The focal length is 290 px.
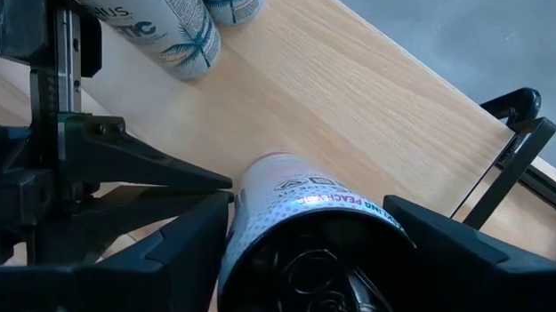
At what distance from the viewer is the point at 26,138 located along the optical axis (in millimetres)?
136

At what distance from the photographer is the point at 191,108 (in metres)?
0.241

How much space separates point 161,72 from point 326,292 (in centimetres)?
22.9

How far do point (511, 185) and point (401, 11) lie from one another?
1.297m

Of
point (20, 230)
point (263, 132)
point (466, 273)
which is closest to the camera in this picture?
point (466, 273)

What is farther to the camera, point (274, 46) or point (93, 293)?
point (274, 46)

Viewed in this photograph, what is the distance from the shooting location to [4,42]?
0.388 feet

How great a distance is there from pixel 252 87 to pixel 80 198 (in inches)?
5.65

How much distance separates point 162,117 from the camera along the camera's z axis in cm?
24.2

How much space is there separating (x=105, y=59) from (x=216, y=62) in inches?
3.83

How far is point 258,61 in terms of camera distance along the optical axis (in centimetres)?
24.0

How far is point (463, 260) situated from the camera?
65 millimetres

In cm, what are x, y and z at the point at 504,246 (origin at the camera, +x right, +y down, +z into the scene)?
(5.3, 2.1, 6.5)

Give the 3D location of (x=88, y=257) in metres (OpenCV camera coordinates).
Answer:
(-0.093, 0.050, 0.143)

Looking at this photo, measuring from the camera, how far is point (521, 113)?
0.330 metres

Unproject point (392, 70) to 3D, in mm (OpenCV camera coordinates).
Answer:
(94, -70, 232)

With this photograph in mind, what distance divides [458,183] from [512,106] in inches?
8.50

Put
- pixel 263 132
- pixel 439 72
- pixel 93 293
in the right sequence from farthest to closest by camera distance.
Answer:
pixel 439 72 > pixel 263 132 > pixel 93 293

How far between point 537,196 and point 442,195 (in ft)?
0.796

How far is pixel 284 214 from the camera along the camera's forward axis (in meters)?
0.074

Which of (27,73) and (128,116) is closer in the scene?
(128,116)

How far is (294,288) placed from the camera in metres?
0.073

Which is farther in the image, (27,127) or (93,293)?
(27,127)
